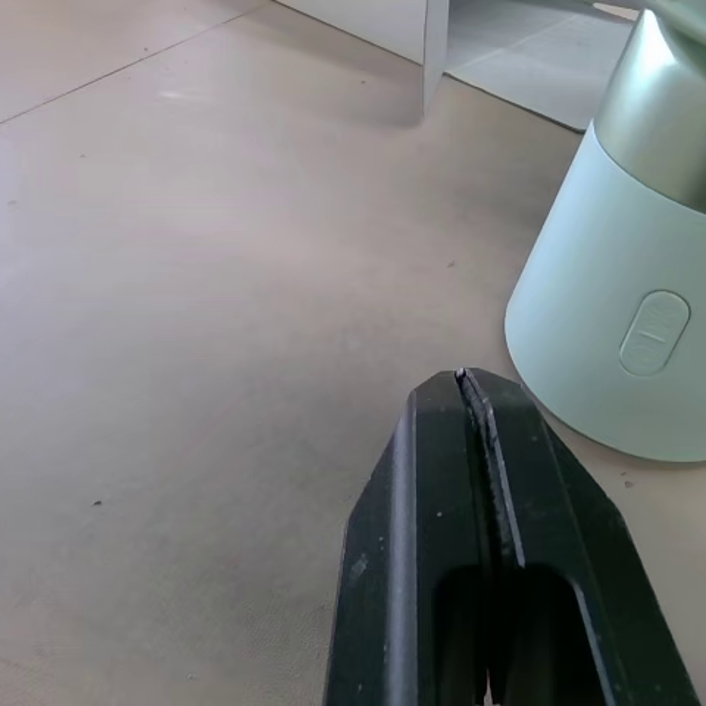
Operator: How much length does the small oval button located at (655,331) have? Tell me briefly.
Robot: 2.2 centimetres or so.
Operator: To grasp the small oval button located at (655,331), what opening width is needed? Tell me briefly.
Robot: Looks like 1.1 centimetres.
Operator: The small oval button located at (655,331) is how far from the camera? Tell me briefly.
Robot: About 13.4 centimetres.
